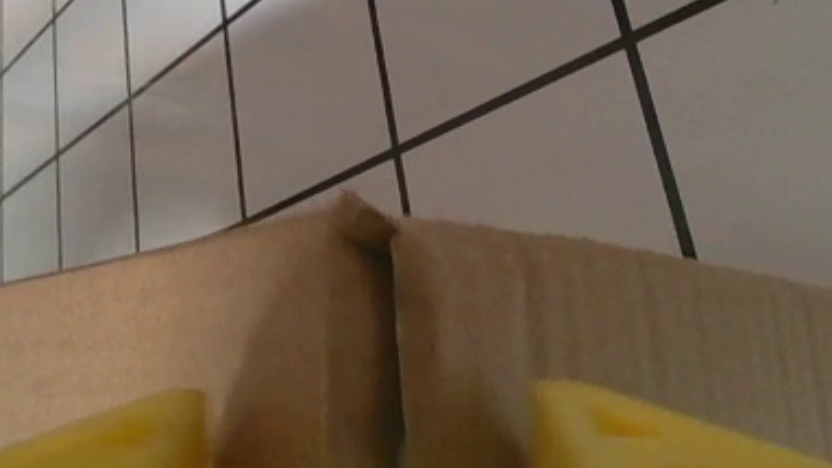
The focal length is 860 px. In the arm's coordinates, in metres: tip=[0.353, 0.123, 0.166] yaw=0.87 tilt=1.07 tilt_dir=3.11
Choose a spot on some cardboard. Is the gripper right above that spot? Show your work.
Cardboard: at (815, 371)
Spot straight below the gripper: (366, 430)
Gap right in the image ≈ 0.013 m
Gap up in the image ≈ 0.005 m
Image right, in the arm's axes = (cos(yaw), sin(yaw)) = (cos(0.87), sin(0.87)) = (0.645, 0.764)
Image up, in the arm's axes = (-sin(yaw), cos(yaw)) = (-0.764, 0.645)
Move = gap right × image right + gap up × image up = 0.013 × (0.645, 0.764) + 0.005 × (-0.764, 0.645) = (0.005, 0.013) m
Target = tip + move = (0.353, 0.123) + (0.005, 0.013) = (0.358, 0.136) m
Length of the move = √(0.005² + 0.013²) = 0.014 m
Lined up (within 0.02 m)? 0.014 < 0.02, so yes
